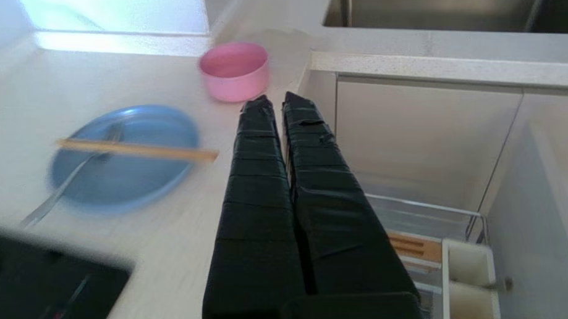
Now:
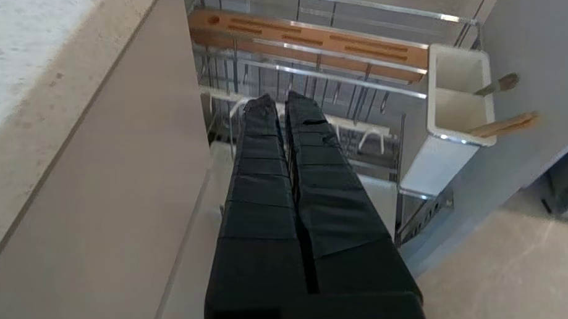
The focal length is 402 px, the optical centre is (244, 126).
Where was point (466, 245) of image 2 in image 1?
out of view
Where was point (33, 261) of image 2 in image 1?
out of view
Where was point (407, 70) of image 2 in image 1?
[424, 264]
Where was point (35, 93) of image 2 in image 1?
out of view
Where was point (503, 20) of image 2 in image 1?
[501, 218]
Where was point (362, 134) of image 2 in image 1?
hidden
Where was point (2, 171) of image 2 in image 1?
out of view
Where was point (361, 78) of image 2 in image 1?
hidden
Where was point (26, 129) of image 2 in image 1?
out of view
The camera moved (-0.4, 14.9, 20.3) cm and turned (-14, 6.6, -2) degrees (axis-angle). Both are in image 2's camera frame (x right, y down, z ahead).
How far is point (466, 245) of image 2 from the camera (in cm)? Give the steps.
In image 1: out of view, so can't triangulate
Depth by eye ≈ 94.4 cm
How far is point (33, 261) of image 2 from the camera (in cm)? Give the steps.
In image 1: out of view, so can't triangulate
Depth by eye ≈ 23.5 cm
